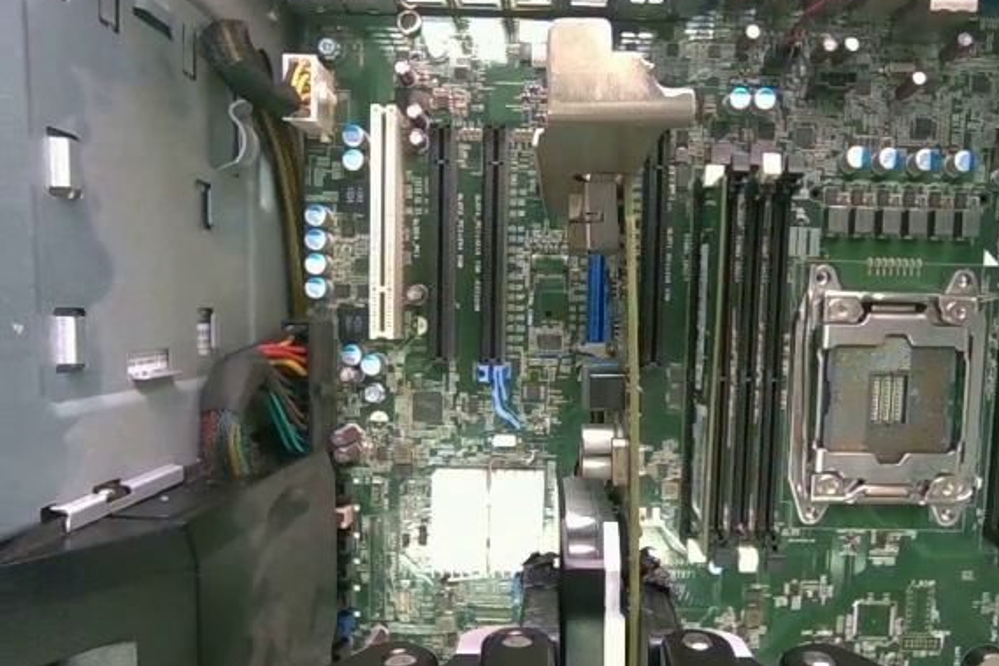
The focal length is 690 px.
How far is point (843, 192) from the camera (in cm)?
26.6
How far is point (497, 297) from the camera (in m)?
0.269
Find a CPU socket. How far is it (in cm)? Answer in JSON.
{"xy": [887, 394], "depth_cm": 27.2}
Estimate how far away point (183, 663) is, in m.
0.160
